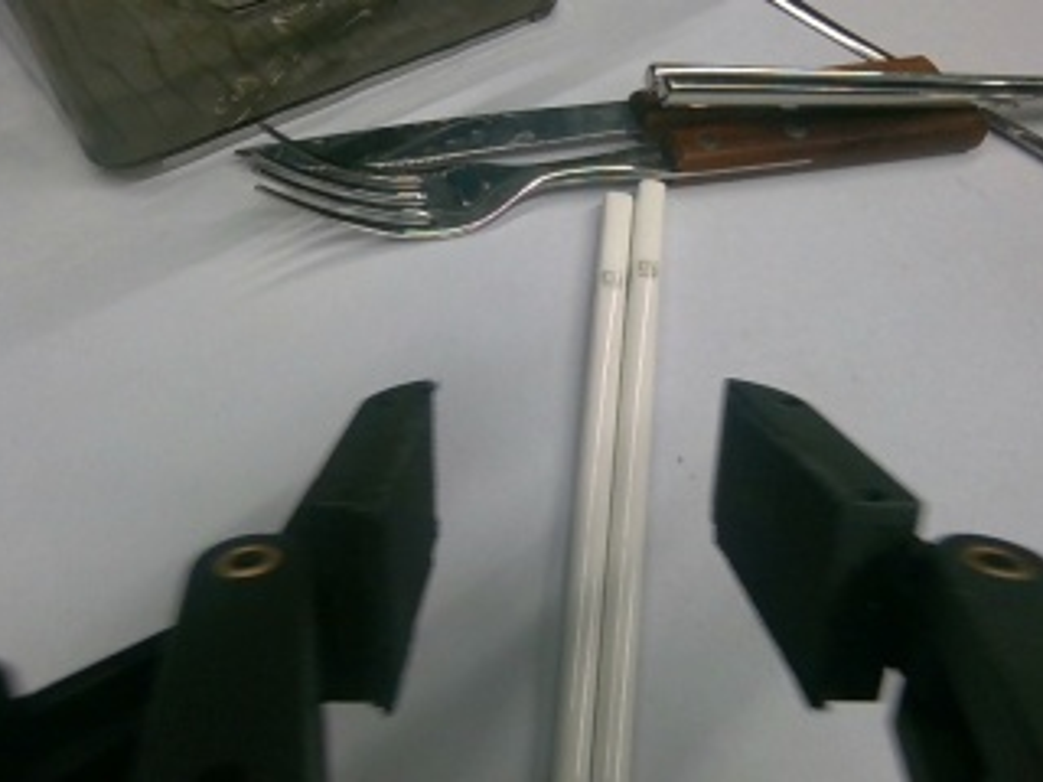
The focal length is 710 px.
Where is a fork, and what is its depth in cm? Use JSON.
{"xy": [415, 203], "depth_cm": 17.7}
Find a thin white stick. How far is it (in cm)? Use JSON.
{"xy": [614, 744], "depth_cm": 12.1}
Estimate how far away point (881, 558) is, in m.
0.070
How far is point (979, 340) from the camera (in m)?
0.173
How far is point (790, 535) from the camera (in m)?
0.080
